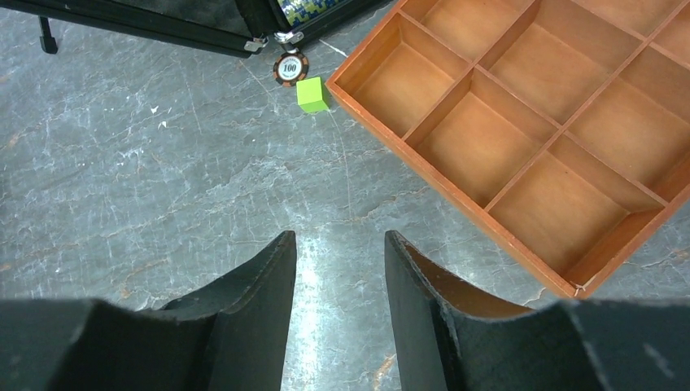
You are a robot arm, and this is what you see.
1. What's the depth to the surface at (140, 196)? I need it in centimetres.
It's roughly 40.5 cm from the lens.
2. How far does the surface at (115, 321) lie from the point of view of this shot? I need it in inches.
The surface at (115, 321) sits about 1.4 in away.
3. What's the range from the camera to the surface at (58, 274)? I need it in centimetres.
About 42.1 cm.
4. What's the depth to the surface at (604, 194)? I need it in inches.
11.2 in from the camera.
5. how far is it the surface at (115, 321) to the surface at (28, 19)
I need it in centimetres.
About 68.3 cm.
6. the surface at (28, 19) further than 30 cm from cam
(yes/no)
Yes.
